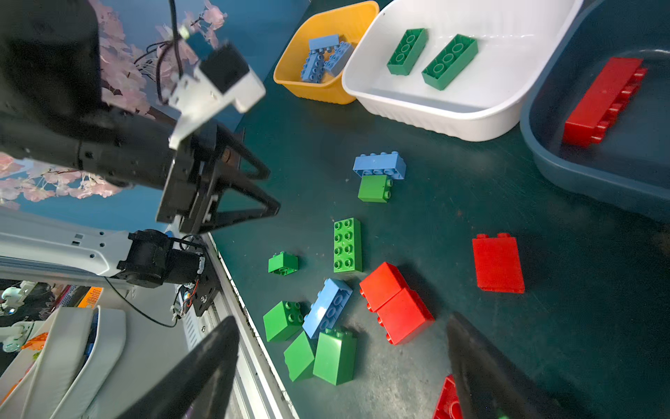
<question>Suppose a camera move to centre the green lego at (454, 57) is too small. Which side of centre will the green lego at (454, 57) still be on, left or right?
A: left
B: right</question>
<answer>B</answer>
<question>With x growing to the right, is centre_x minus the green lego at (454, 57)'s x greater than zero?
A: no
B: yes</question>
<answer>A</answer>
